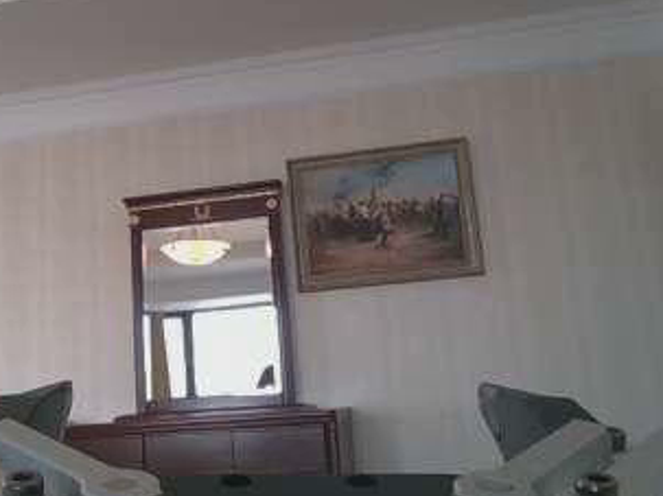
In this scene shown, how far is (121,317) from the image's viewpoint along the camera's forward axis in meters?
3.77

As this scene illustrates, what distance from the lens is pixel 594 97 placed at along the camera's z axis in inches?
144.91

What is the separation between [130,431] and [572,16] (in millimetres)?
2502

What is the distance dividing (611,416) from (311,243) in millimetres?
1354

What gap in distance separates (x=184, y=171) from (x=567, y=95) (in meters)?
1.69

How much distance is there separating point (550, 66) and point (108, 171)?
200.8cm

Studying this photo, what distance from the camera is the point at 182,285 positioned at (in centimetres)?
373.6

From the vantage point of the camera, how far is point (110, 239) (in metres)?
3.83

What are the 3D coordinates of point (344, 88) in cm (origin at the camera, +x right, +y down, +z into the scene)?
(5.4, -71.2, 381.7)

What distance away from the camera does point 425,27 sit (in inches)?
145.83

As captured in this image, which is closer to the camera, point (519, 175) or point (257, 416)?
point (257, 416)

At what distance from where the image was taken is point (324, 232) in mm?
3728

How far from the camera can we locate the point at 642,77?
3.67 meters

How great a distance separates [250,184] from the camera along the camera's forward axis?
12.208 feet

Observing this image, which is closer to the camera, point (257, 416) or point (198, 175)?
point (257, 416)

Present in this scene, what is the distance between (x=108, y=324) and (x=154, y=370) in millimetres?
307

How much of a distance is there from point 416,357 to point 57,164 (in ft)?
6.09

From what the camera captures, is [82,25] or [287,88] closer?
[82,25]

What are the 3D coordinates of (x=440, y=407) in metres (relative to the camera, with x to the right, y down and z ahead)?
(0.433, 0.642, 3.568)

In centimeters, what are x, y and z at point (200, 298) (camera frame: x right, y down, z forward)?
(-57.4, 21.8, 371.8)

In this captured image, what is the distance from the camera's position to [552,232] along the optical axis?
11.876ft
